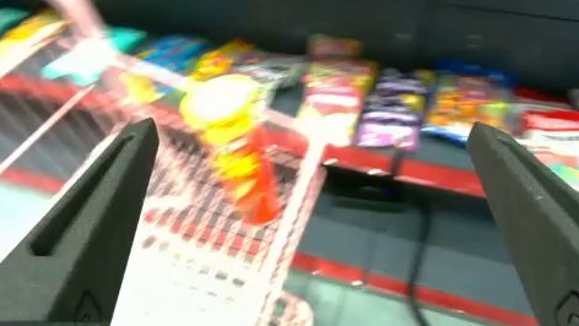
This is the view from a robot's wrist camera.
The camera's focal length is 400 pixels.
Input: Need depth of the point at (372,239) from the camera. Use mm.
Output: Roughly 1101 millimetres
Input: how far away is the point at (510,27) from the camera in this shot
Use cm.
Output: Roughly 82.0 centimetres
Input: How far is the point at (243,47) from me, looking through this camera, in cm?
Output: Roughly 99.8 centimetres
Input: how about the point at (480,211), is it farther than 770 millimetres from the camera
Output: Yep
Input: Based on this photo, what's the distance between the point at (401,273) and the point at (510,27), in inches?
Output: Roughly 25.1 inches
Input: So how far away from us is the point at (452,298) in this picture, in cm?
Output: Roughly 101.4 centimetres
